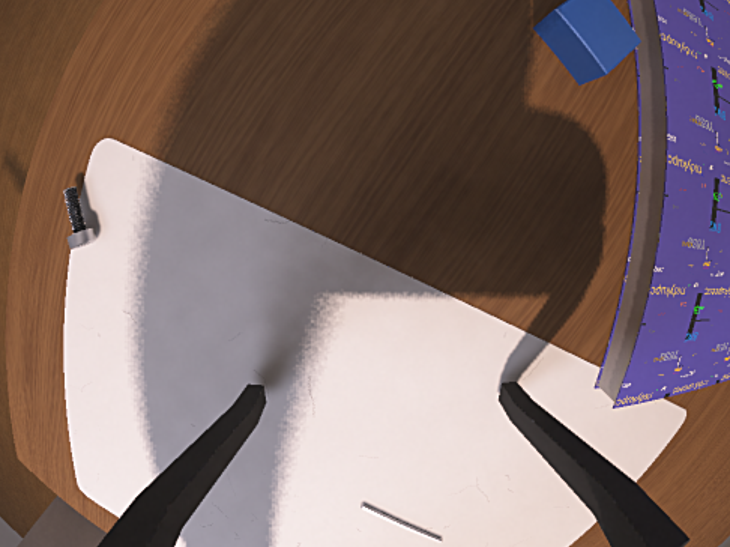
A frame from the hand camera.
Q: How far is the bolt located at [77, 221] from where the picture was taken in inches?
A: approx. 5.0 inches
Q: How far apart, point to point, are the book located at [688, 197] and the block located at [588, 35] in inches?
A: approx. 3.4 inches
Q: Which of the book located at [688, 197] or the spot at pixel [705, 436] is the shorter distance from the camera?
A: the book located at [688, 197]
